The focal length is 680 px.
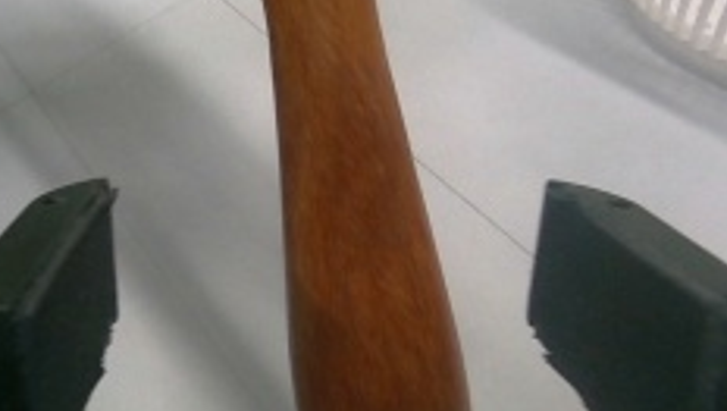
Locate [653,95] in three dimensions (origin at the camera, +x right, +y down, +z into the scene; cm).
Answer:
(9.8, -3.8, 24.9)

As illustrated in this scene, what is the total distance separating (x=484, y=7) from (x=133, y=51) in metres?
0.148

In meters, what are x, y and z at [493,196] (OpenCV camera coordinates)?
(0.041, -0.003, 0.231)

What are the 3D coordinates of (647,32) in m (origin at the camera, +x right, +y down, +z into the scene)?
(0.102, -0.063, 0.265)

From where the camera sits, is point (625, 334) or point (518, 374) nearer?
point (625, 334)

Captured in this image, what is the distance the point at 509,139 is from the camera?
0.243 meters

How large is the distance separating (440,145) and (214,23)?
0.118 meters

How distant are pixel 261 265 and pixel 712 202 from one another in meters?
0.140

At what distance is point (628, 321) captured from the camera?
0.086 m

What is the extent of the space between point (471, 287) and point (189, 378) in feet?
0.294

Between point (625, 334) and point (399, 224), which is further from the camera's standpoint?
point (399, 224)

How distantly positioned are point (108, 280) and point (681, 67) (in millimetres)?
224

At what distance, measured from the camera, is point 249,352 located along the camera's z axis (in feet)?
0.676

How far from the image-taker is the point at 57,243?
7.9cm

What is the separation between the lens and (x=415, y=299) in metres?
0.111

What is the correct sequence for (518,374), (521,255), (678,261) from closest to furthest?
(678,261) < (518,374) < (521,255)

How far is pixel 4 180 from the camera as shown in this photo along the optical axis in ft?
0.825

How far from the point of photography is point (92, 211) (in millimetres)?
89

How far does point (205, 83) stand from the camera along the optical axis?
0.891ft

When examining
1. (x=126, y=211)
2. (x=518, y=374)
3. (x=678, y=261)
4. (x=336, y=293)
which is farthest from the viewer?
(x=126, y=211)

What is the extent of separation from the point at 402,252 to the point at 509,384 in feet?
0.329

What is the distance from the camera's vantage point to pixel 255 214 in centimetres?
23.4

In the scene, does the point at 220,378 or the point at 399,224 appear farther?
the point at 220,378
